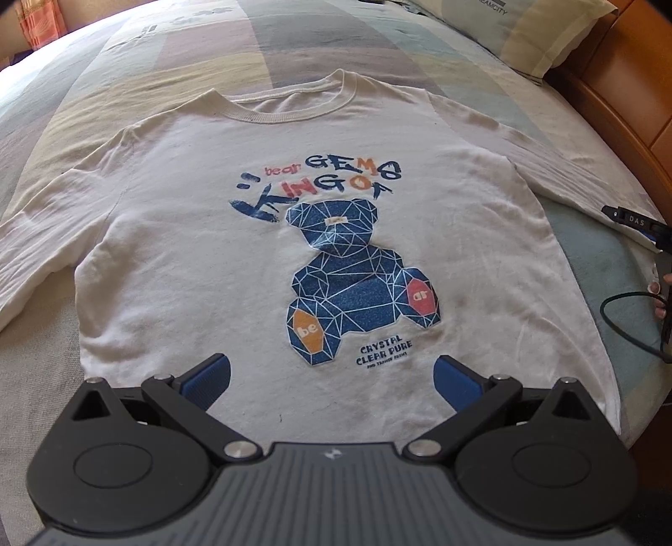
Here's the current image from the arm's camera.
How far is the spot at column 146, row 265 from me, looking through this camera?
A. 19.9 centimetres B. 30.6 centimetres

A

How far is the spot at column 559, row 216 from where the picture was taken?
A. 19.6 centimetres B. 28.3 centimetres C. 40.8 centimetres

B

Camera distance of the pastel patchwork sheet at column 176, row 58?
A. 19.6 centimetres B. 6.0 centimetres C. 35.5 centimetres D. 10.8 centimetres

C

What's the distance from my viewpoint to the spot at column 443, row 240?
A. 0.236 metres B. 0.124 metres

A

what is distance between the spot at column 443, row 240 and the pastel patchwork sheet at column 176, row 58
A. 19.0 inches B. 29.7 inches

A

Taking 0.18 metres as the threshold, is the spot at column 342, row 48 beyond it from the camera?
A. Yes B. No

A

